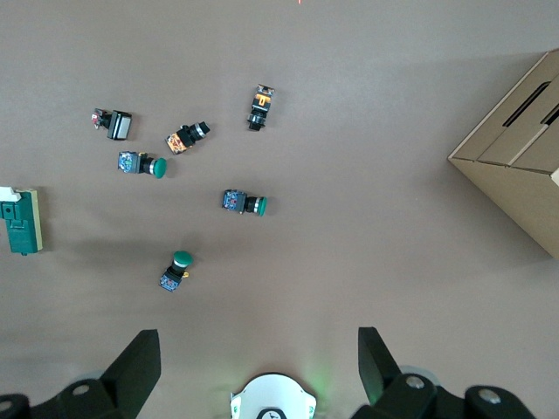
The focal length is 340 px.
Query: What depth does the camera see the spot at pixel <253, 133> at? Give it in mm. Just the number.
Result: 619
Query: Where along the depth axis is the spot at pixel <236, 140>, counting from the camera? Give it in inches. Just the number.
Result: 24.5
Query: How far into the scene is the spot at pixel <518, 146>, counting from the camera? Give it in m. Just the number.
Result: 0.469
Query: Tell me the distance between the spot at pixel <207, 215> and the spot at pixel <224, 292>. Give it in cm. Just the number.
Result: 16.7
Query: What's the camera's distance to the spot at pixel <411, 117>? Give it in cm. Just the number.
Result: 61.0
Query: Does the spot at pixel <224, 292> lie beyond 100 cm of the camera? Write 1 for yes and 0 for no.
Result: 0
